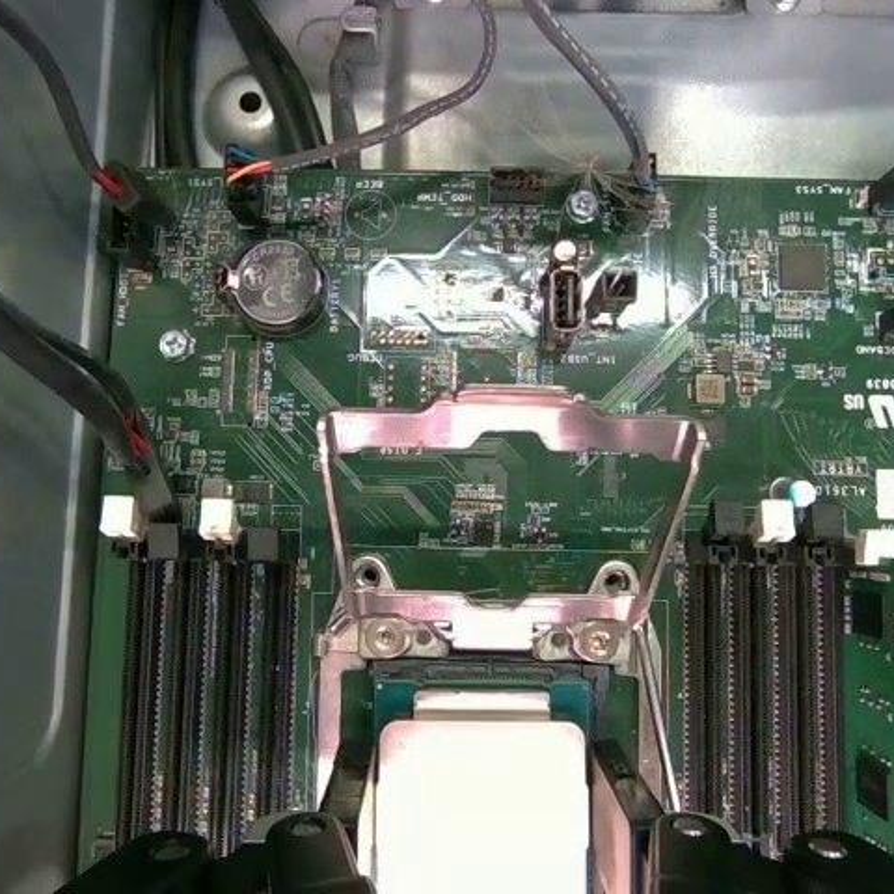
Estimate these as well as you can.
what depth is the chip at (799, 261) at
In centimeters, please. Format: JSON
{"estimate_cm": 17.3}

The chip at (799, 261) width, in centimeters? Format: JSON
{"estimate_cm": 1.1}

